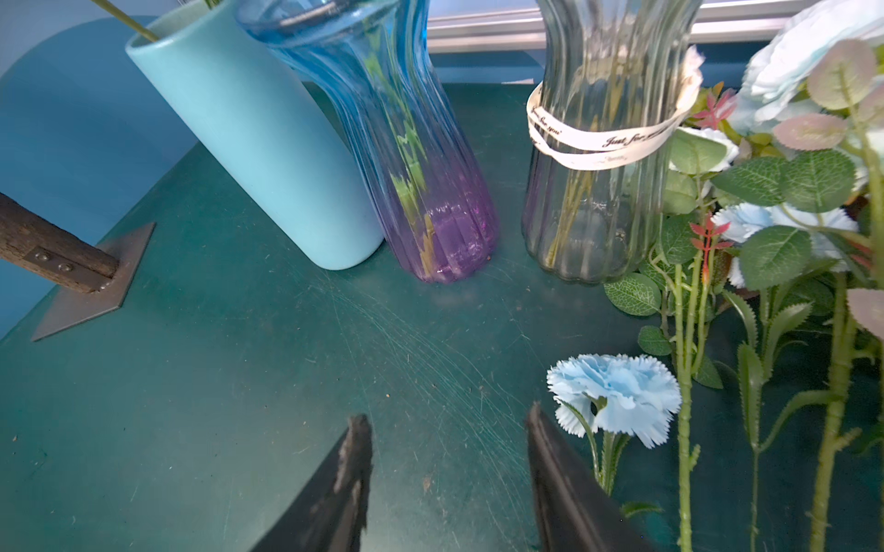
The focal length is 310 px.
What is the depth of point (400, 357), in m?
0.28
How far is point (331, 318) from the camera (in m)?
0.32
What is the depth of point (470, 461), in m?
0.22
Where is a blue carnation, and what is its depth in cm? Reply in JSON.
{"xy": [615, 396], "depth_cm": 17.7}
